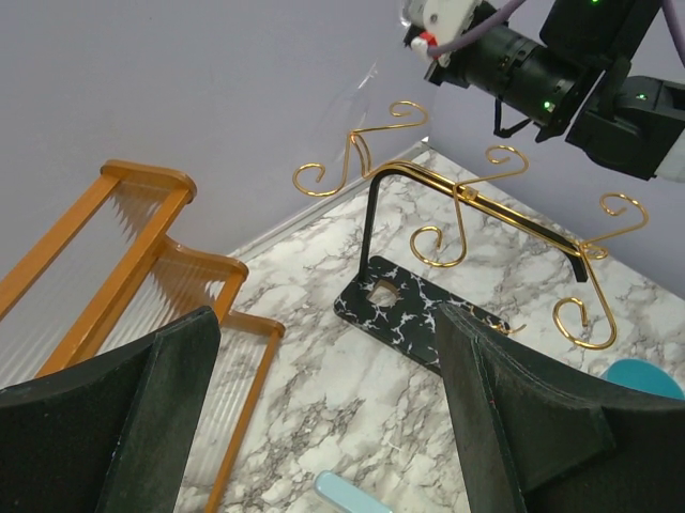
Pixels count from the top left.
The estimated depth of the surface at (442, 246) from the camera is 81cm.
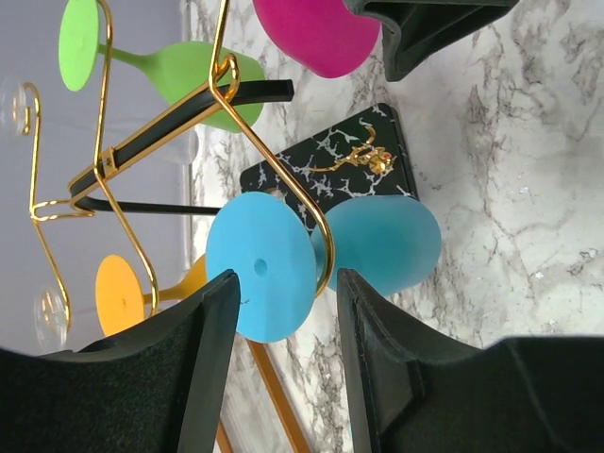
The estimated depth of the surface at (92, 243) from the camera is 59cm.
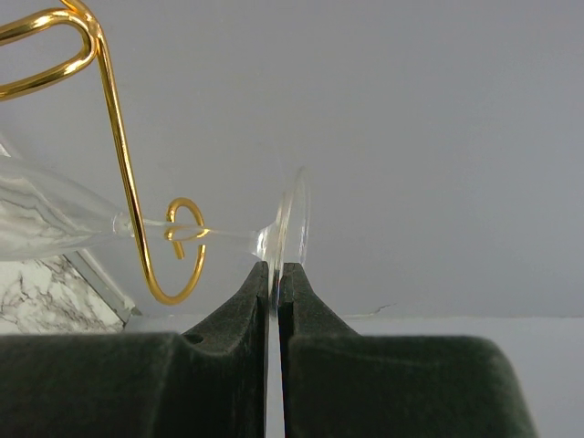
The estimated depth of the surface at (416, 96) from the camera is 31cm.
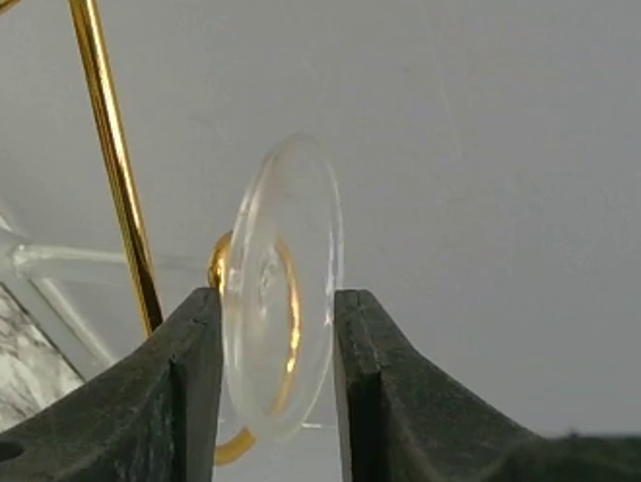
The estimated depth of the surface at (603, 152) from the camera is 35cm.
